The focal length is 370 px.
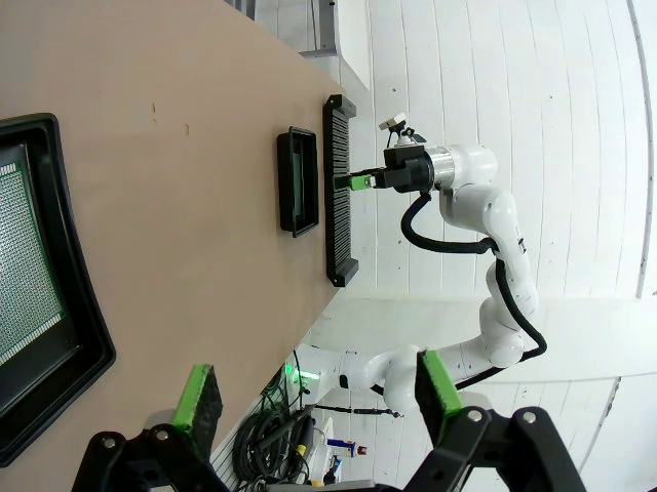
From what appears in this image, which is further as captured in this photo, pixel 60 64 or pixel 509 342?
pixel 509 342

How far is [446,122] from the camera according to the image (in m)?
1.898

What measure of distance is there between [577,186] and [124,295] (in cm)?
220.4

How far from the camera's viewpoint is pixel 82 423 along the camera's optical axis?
231mm

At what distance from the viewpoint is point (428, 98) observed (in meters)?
1.894

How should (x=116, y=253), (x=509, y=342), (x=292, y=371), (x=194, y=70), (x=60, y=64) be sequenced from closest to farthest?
(x=60, y=64)
(x=116, y=253)
(x=194, y=70)
(x=509, y=342)
(x=292, y=371)

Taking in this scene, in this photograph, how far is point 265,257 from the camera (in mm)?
578

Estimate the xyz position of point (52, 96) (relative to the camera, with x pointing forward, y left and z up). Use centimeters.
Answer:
(20.0, 19.9, 11.1)

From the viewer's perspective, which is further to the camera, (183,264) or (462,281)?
(462,281)

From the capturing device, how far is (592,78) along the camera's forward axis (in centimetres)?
157.6

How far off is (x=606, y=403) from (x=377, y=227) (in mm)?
2034

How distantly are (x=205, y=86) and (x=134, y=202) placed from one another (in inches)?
6.94

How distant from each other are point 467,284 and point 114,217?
200.9 centimetres

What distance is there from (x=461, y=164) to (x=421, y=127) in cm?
140.0

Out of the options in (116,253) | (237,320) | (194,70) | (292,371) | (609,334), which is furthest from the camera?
(609,334)

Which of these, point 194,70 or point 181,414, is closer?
point 181,414

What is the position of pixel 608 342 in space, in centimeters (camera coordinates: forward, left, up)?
(178.1, -173.8, -57.3)

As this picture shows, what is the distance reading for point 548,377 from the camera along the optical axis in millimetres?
1934

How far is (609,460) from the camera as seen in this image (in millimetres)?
1941

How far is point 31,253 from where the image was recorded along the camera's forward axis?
197 millimetres

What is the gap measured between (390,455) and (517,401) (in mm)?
984

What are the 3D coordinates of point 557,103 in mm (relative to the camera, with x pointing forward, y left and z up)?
(1685, -1292, 827)

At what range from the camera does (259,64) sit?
0.514m
